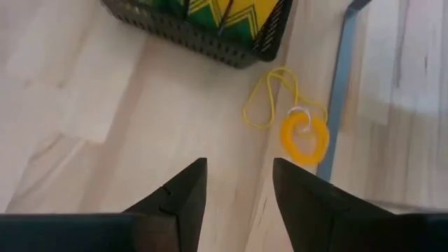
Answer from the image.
If you want to line up with the black basket at (209, 38), is it a left or a right move? Aligning the TCP with the black basket at (209, 38) requires a shift to the left.
How much farther forward along the tool axis is the black basket at (209, 38) than the fingertips in centimeters? Depth-wise, along the approach, the black basket at (209, 38) lies in front of the fingers by 10 centimetres.
Per the end effector's camera, does it need to go up or down to point at the black basket at (209, 38)? Per the wrist feed, pointing the jaws at the black basket at (209, 38) needs a move up.
